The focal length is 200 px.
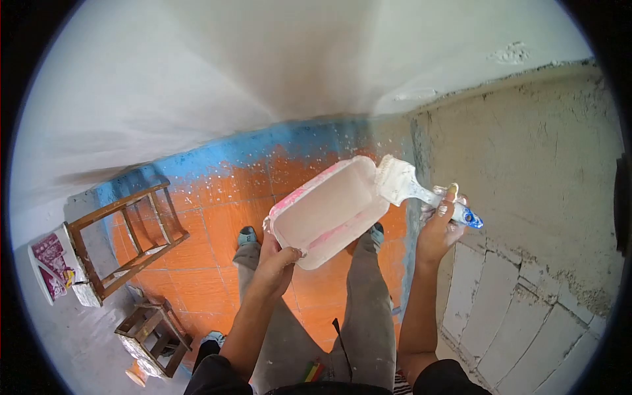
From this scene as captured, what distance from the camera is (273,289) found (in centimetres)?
28.6

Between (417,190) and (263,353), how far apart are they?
533 millimetres

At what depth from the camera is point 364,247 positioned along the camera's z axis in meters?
0.99

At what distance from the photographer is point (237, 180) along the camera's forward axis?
0.93 meters

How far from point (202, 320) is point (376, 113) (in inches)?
65.84

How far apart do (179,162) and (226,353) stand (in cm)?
97.1

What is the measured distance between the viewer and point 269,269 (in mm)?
267

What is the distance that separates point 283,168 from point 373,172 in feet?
2.27

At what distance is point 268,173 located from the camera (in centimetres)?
93.9

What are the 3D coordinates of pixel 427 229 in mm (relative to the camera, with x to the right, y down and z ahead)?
(146, 34, 251)

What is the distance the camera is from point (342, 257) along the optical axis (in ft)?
3.55

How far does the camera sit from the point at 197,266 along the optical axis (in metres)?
1.01

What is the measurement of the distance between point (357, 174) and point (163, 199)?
1.12 metres

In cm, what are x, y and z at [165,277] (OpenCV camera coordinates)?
(-104.8, 48.9, 100.4)

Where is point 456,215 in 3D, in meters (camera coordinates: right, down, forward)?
(0.182, 0.014, 0.227)

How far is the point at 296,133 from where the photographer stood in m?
0.92

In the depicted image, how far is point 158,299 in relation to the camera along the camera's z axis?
1.03 m

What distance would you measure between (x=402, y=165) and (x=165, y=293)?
5.219 feet
